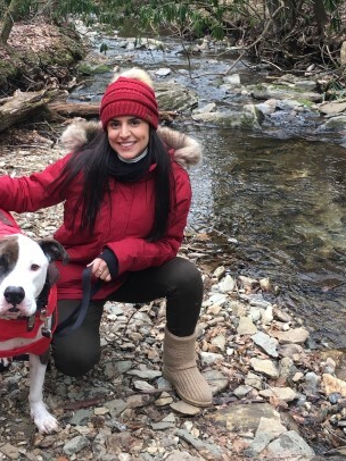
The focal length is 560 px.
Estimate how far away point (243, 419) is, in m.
2.998
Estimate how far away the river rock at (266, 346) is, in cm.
373.4
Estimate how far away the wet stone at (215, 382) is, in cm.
328.5
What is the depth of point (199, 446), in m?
2.771
